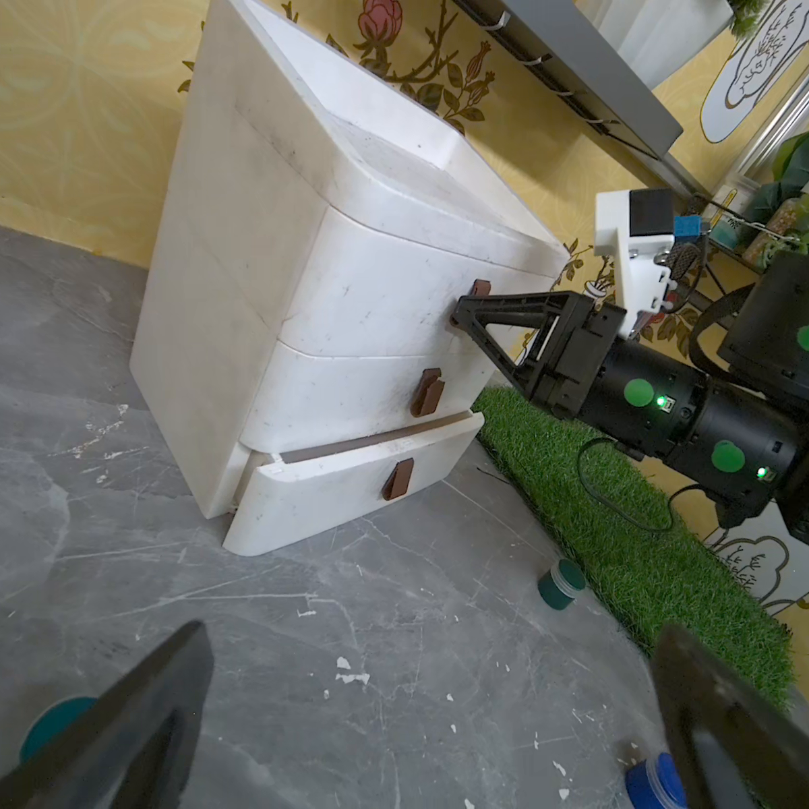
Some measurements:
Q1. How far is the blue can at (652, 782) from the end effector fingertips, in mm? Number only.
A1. 350

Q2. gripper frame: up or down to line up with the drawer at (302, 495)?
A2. down

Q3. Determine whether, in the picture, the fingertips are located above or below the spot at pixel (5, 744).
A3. Above.

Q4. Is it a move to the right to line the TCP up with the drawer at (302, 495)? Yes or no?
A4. No.

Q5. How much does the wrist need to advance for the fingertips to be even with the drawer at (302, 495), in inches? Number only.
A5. 7.3

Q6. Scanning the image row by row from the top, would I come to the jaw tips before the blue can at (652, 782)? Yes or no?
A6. Yes.

